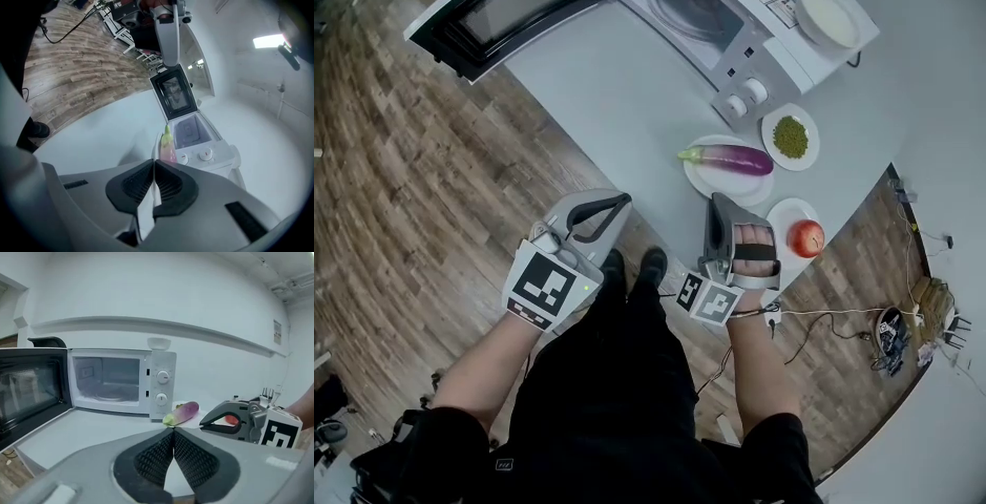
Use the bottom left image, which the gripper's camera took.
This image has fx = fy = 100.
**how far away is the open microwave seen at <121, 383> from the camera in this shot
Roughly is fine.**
about 26 inches

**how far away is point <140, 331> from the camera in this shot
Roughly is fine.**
about 55 inches

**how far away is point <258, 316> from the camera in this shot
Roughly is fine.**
about 49 inches

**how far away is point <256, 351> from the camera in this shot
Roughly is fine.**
about 59 inches

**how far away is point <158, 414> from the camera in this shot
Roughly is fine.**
about 15 inches

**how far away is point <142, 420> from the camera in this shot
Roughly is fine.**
about 15 inches

